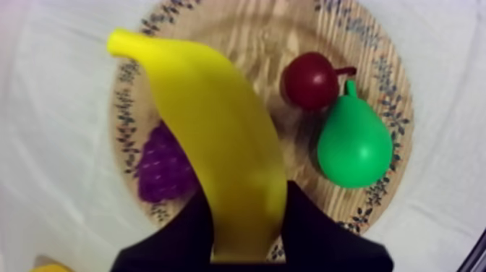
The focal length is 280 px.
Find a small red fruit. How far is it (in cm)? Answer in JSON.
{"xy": [311, 79], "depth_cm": 22.7}
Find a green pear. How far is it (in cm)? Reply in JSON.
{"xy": [354, 141], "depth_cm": 21.4}
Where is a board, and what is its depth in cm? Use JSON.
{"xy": [396, 82], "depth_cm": 24.5}
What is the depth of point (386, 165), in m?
0.215
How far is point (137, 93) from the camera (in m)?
0.290
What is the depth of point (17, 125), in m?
0.338
